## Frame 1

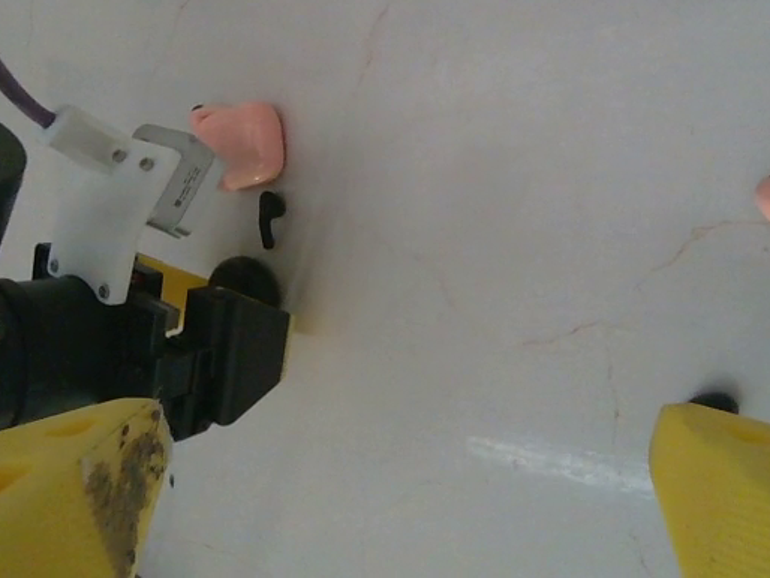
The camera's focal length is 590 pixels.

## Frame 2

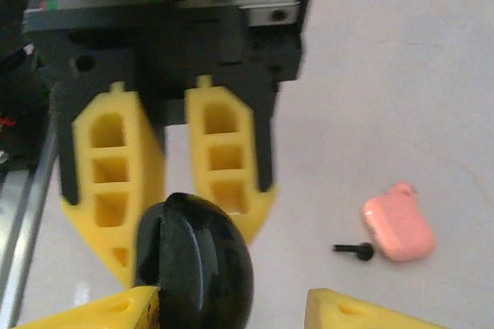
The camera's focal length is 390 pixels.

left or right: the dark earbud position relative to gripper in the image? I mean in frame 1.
left

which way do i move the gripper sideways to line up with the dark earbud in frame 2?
right

